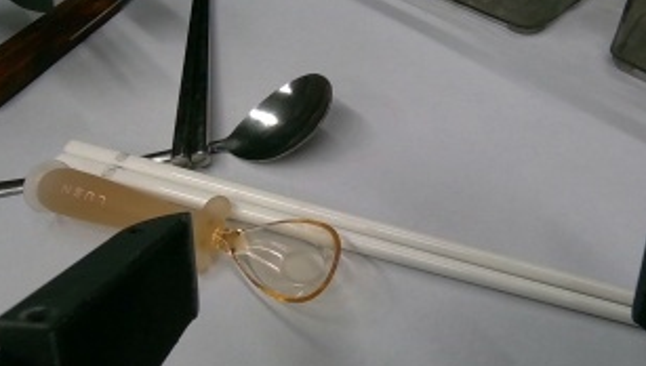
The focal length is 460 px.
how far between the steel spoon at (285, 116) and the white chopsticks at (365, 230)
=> That's roughly 61 mm.
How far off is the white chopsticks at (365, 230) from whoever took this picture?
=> That's 153 mm.
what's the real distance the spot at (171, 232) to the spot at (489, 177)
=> About 118 mm.
